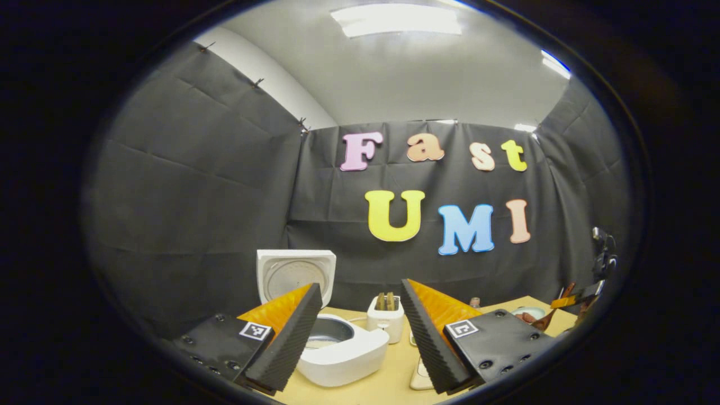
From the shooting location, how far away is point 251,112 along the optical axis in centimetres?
80.4

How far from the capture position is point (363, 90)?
7.345 feet

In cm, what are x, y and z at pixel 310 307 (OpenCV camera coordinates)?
(-3.8, 8.8, 11.2)

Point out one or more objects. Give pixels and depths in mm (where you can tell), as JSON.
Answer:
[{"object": "toaster", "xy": [386, 318], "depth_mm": 502}, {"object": "spoon", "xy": [543, 320]}, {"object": "open rice cooker", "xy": [342, 352]}]

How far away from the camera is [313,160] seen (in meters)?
1.260

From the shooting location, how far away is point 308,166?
1246mm

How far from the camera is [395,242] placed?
939mm

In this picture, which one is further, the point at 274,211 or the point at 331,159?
the point at 331,159

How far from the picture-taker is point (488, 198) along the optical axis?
850mm

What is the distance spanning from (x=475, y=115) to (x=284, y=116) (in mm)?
2780

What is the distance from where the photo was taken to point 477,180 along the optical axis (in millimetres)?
900

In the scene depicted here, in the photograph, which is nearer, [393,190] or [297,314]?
[297,314]

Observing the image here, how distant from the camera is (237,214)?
76.4 cm

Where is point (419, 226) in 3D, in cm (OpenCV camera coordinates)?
(31.7, 13.6, 92.9)

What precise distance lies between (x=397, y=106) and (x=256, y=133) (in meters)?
2.402

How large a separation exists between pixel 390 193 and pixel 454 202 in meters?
0.375

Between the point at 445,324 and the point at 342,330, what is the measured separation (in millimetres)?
567
